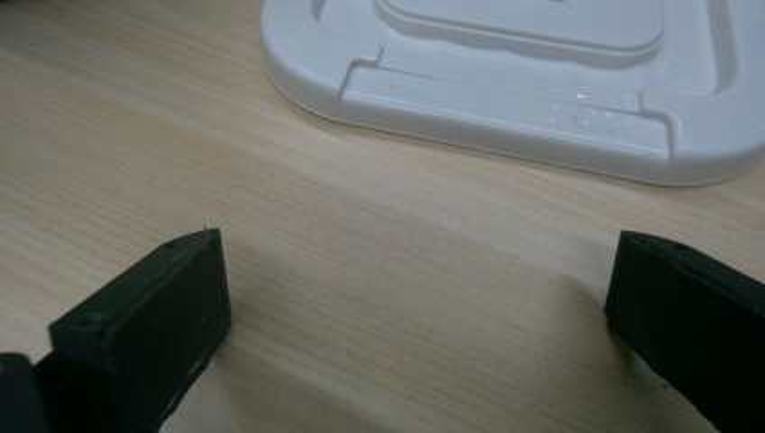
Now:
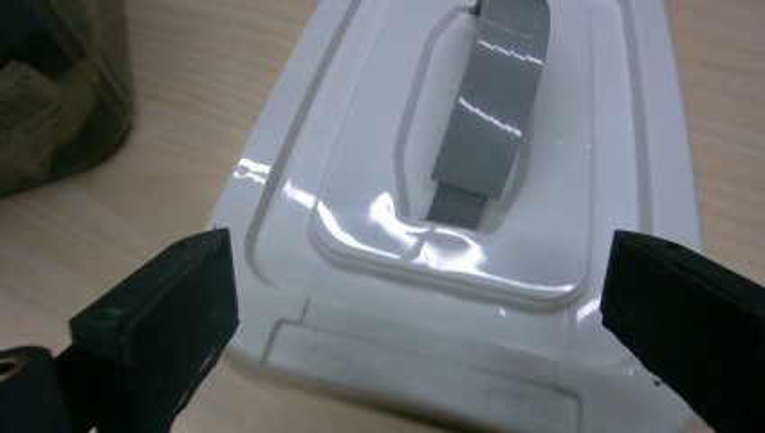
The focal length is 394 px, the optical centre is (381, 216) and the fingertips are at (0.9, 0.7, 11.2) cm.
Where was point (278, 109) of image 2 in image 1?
out of view
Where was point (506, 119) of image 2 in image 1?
out of view
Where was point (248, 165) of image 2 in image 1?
out of view
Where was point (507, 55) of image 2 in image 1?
out of view
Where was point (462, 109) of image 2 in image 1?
out of view
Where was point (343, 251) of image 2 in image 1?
[410, 11]
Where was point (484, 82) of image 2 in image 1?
out of view
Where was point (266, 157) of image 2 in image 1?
out of view
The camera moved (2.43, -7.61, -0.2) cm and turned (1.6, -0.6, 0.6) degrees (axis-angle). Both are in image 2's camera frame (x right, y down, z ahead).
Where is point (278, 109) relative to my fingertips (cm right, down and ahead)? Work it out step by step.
In image 1: out of view, so can't triangulate
Depth ≈ 16.8 cm
Right of the camera = (x − centre x) × depth ÷ focal length = (278 − 381) × 16.8 ÷ 394 = -4.4 cm
Down from the camera = (y − centre y) × depth ÷ focal length = (109 − 216) × 16.8 ÷ 394 = -4.6 cm
From the fingertips = (right, down, depth) − fingertips = (-4.4, -4.6, 16.8) − (0.9, 0.7, 11.2) = (-5.3, -5.3, 5.6) cm
Would closing now pinch that exact spot? no
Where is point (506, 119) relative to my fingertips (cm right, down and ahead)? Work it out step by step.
In image 1: out of view, so can't triangulate
Depth ≈ 12.9 cm
Right of the camera = (x − centre x) × depth ÷ focal length = (506 − 381) × 12.9 ÷ 394 = 4.1 cm
Down from the camera = (y − centre y) × depth ÷ focal length = (119 − 216) × 12.9 ÷ 394 = -3.2 cm
From the fingertips = (right, down, depth) − fingertips = (4.1, -3.2, 12.9) − (0.9, 0.7, 11.2) = (3.2, -3.9, 1.7) cm
Would closing now pinch that exact spot? no
